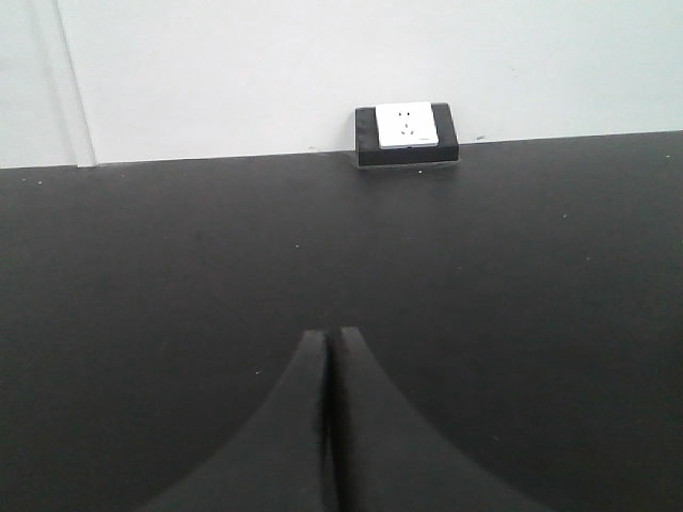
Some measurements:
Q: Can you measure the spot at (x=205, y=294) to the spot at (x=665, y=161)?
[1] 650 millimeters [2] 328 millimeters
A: [1] 650 millimeters
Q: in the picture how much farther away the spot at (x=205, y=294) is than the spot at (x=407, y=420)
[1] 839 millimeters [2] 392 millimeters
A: [2] 392 millimeters
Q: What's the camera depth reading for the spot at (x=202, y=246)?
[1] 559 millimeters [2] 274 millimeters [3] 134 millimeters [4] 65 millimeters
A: [1] 559 millimeters
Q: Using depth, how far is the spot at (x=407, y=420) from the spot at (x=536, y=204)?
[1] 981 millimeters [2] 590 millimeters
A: [2] 590 millimeters
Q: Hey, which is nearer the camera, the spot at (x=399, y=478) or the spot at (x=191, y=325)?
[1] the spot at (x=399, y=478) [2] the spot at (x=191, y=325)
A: [1] the spot at (x=399, y=478)
